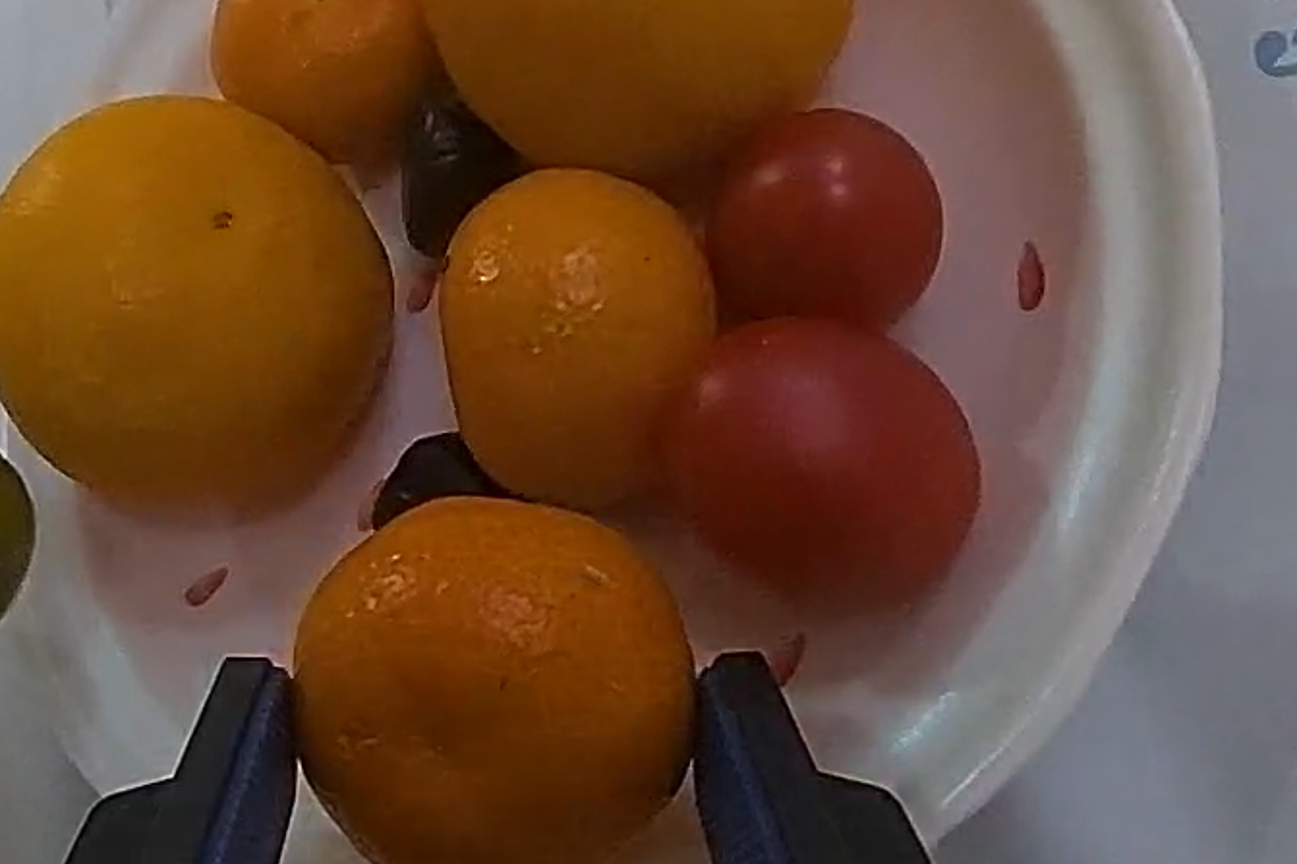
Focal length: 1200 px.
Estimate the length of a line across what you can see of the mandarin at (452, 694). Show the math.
True span ≈ 3.9 cm
Edges: (295, 687), (692, 705)
Span in the image = √((692 - 295)² + (705 - 687)²) = 397 px
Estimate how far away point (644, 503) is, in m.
0.148
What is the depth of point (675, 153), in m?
0.146
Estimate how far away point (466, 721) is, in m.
0.107
